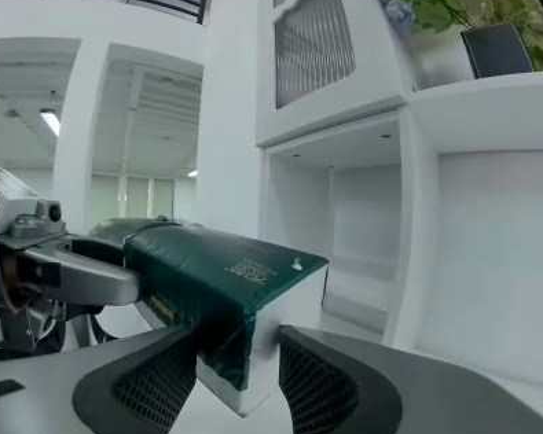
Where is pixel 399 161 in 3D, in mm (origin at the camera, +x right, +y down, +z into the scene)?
(288, -124, 429)

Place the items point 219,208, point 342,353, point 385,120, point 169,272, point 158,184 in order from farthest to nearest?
1. point 158,184
2. point 219,208
3. point 385,120
4. point 169,272
5. point 342,353

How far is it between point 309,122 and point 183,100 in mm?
2736

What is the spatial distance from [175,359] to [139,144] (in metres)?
4.586

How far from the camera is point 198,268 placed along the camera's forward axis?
0.106 m

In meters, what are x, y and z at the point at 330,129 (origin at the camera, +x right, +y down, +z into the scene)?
(0.097, -0.141, 0.322)

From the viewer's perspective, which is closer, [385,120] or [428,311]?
[385,120]

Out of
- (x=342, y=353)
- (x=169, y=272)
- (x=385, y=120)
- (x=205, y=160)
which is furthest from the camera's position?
(x=205, y=160)

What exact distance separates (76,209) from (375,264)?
5.121 feet

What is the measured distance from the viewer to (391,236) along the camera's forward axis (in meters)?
0.472

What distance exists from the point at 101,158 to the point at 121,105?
8.863 feet

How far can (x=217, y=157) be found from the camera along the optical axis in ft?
4.050

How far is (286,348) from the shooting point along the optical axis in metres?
0.094

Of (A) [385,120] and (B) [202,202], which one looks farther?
(B) [202,202]

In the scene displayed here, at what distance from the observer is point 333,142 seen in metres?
0.352

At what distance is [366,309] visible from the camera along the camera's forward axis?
50.4 centimetres

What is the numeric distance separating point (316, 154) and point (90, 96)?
1.561m

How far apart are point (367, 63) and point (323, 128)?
119mm

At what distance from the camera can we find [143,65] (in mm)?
1349

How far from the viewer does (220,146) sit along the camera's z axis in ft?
3.973

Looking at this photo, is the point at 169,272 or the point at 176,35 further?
the point at 176,35

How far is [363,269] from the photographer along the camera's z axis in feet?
1.716

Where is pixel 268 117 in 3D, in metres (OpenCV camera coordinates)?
(-0.003, -0.209, 0.414)
